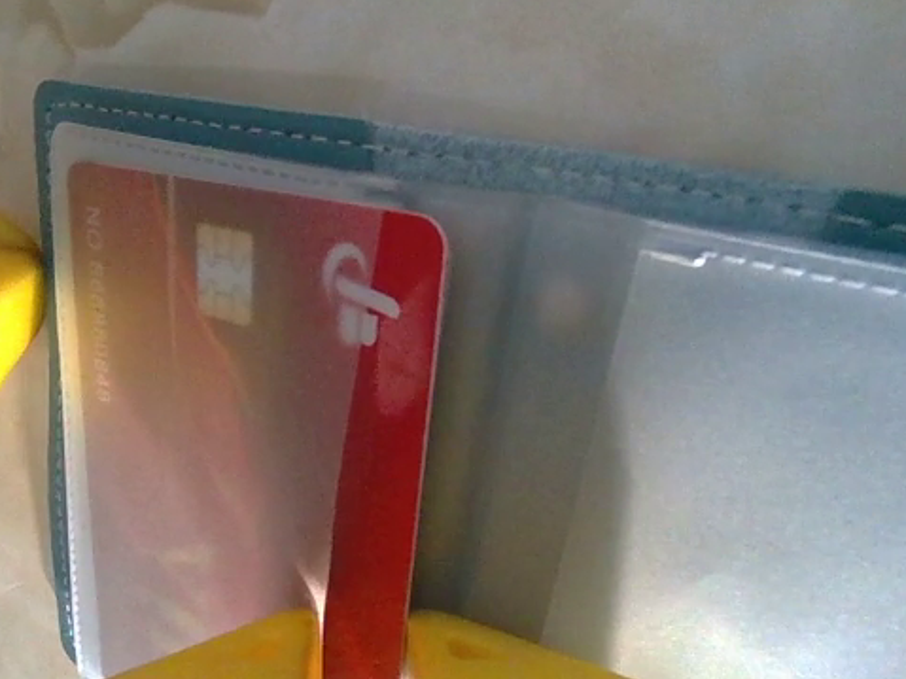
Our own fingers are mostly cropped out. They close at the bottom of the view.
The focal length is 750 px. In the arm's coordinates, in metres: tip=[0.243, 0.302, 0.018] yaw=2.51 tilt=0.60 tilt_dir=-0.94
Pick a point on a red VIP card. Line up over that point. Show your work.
Red VIP card: at (250, 330)
Going straight down, the gripper lands at: (362, 646)
Error right in the image ~ -0.015 m
Error up in the image ~ 0.039 m
Image right, in the arm's axes = (cos(yaw), sin(yaw)) = (cos(2.51), sin(2.51)) = (-0.807, 0.590)
Image up, in the arm's axes = (-sin(yaw), cos(yaw)) = (-0.590, -0.807)
Move = error right * image right + error up * image up = -0.015 * (-0.807, 0.590) + 0.039 * (-0.590, -0.807) = (-0.011, -0.040) m
Goal = tip + move = (0.243, 0.302) + (-0.011, -0.040) = (0.232, 0.262) m
Length of the move = sqrt((-0.011)**2 + (-0.040)**2) = 0.041 m
Lined up already (within 0.02 m)? 0.041 >= 0.02, so no
